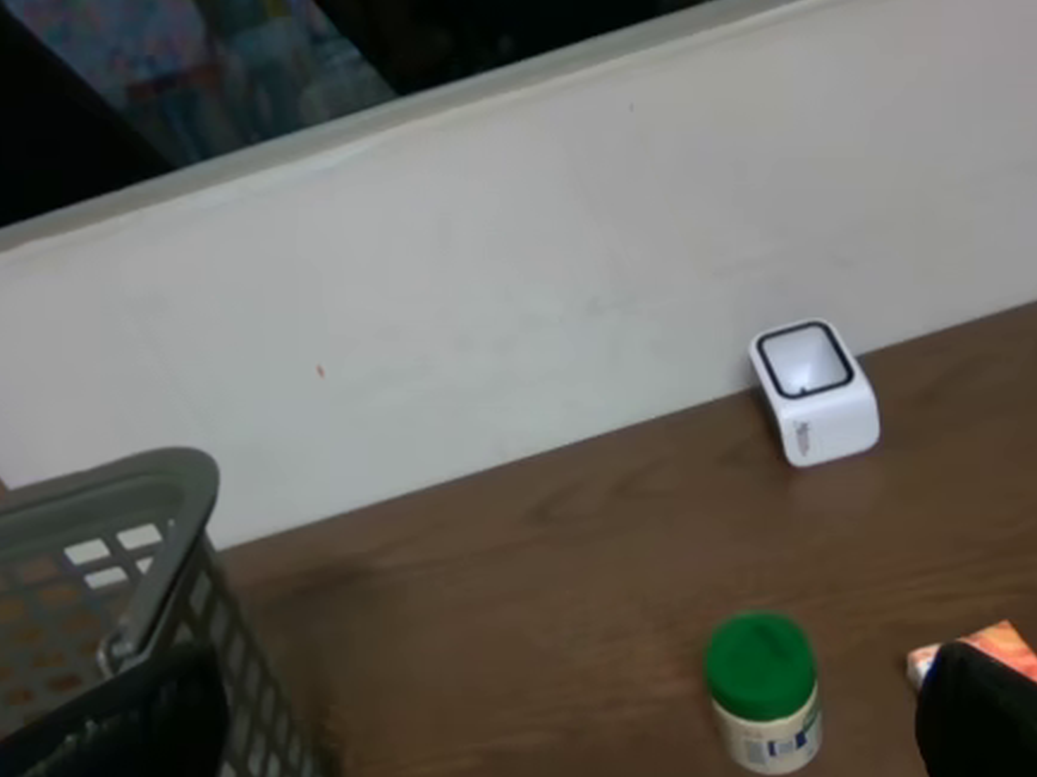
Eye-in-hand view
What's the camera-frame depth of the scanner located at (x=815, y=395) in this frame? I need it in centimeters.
68.6 cm

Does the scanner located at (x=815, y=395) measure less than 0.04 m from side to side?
nope

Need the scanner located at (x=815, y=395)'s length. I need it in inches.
5.3 in

